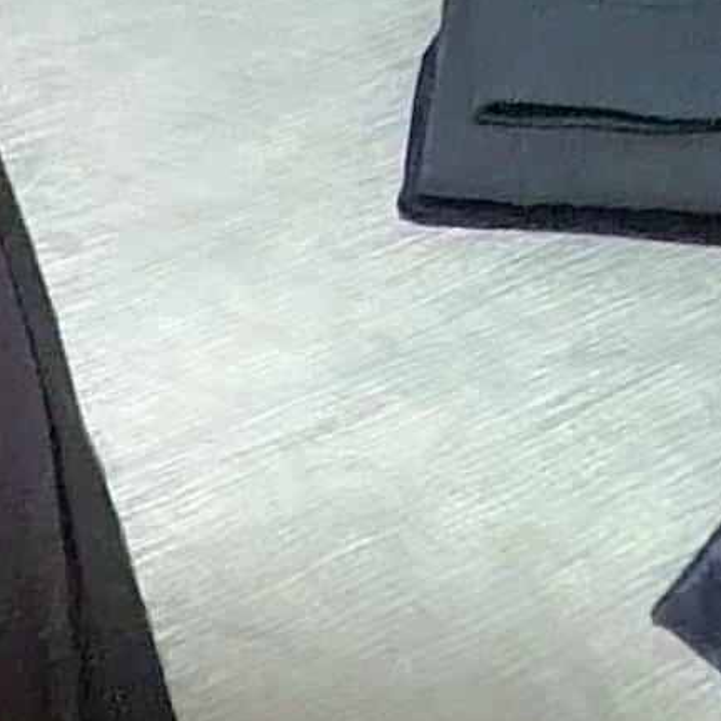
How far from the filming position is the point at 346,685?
432 millimetres

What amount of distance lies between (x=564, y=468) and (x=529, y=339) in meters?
0.073

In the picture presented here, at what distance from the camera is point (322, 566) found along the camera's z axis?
0.455m

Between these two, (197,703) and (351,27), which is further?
(351,27)

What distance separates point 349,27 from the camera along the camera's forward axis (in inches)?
24.85

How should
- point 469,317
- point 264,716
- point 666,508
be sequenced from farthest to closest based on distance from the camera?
point 469,317 → point 666,508 → point 264,716

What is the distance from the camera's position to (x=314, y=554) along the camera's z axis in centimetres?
45.7

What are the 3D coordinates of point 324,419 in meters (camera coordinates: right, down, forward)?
(-0.017, 0.029, 0.490)

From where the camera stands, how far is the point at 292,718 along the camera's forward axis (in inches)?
16.74

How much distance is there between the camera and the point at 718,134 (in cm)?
51.3

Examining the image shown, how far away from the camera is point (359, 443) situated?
0.486 meters

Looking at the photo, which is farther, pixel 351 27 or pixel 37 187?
pixel 351 27

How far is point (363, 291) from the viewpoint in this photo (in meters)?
0.531

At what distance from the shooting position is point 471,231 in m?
0.549

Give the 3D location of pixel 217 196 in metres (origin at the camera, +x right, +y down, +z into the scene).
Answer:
(-0.078, -0.091, 0.566)

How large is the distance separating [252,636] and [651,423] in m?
0.215

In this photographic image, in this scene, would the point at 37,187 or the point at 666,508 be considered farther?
the point at 37,187

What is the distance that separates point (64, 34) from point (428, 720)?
17.99 inches

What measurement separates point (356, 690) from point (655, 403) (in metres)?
0.200

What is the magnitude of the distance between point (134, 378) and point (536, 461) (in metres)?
0.201

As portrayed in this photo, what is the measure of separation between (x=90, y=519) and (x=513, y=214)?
0.272 meters

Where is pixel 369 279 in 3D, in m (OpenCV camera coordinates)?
(0.005, -0.043, 0.535)

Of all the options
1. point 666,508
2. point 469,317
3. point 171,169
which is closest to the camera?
point 666,508
